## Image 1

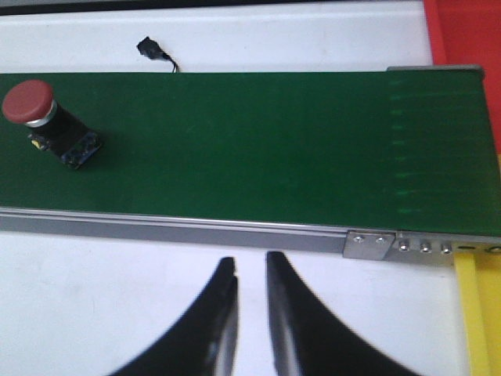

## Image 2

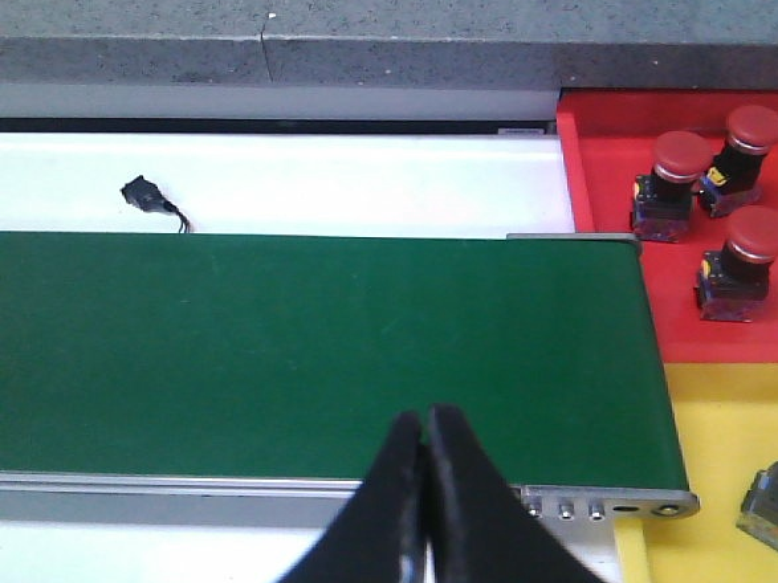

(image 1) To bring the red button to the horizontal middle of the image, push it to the right.
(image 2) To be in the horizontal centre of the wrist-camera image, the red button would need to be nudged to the left.
